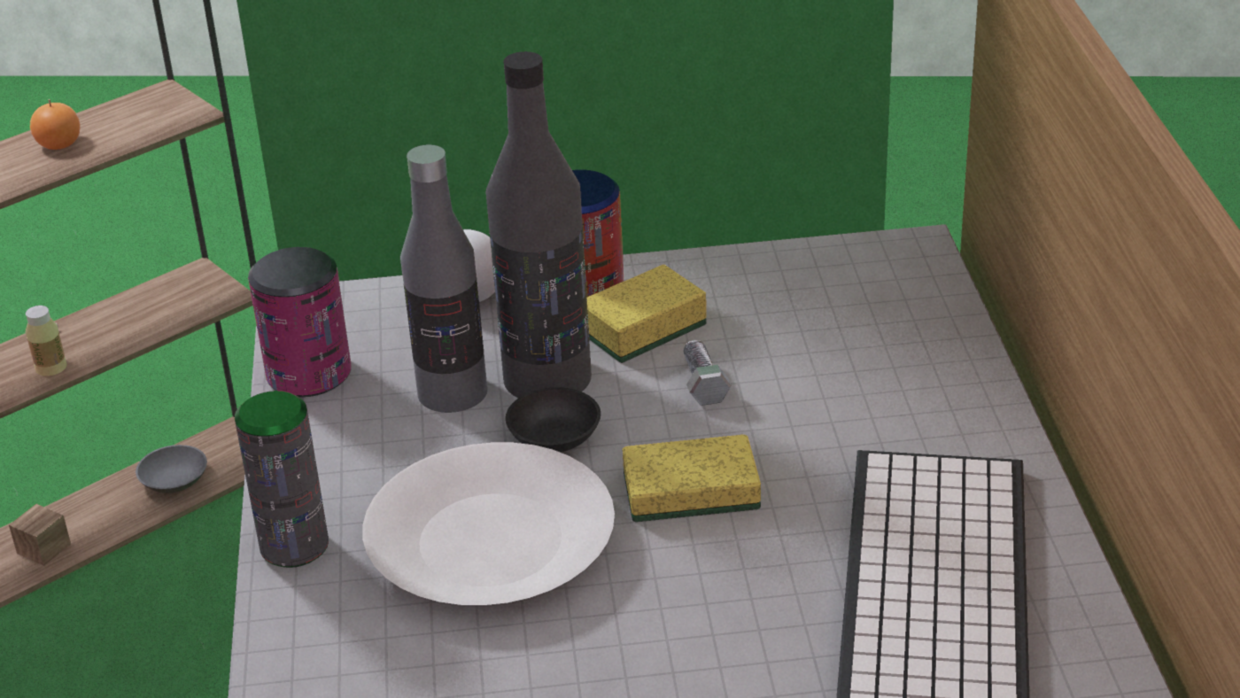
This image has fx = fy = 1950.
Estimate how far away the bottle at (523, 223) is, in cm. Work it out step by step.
Actual size ~ 7.5 cm
Opposite edges: (489, 227), (581, 218)
Size in pixels = sqrt((581 - 489)**2 + (227 - 218)**2) = 92 px
Distance = focal length * actual size / size in pixels = 1950 * 7.5 / 92 = 159.0 cm
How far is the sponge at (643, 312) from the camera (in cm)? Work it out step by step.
Actual size ~ 10.6 cm
Opposite edges: (589, 337), (699, 288)
Size in pixels = sqrt((699 - 589)**2 + (337 - 288)**2) = 120 px
Distance = focal length * actual size / size in pixels = 1950 * 10.6 / 120 = 172.2 cm
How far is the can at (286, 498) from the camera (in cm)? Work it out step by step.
Actual size ~ 14.0 cm
Opposite edges: (266, 391), (299, 566)
Size in pixels = sqrt((299 - 266)**2 + (566 - 391)**2) = 178 px
Distance = focal length * actual size / size in pixels = 1950 * 14.0 / 178 = 153.4 cm
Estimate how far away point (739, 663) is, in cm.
138.2
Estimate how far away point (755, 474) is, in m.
1.515
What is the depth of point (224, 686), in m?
2.609
